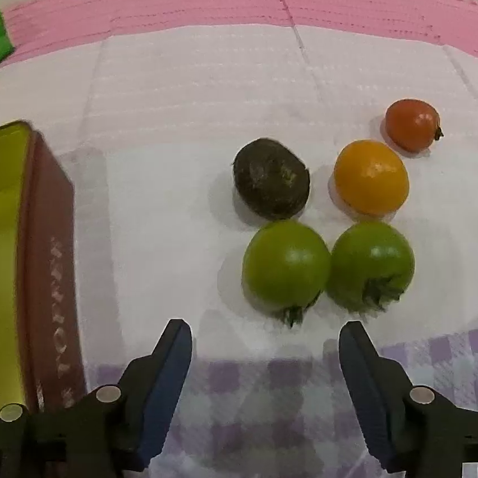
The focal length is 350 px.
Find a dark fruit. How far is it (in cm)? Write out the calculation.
Pixel: (272, 177)
Edge pixels: (239, 151), (302, 210)
Span in the image = √((302 - 239)² + (210 - 151)²) = 86 px
True span ≈ 3.9 cm
Distance = focal length · true span / span in the image = 350 · 3.9 / 86 = 15.9 cm
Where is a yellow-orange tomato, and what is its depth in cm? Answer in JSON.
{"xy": [370, 177], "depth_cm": 15.1}
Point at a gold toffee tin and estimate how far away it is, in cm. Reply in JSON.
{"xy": [49, 250], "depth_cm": 12.7}
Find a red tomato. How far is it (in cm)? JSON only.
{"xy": [412, 124], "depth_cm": 17.6}
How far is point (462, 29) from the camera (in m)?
0.280
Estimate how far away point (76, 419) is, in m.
0.065
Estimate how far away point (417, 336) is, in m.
0.147
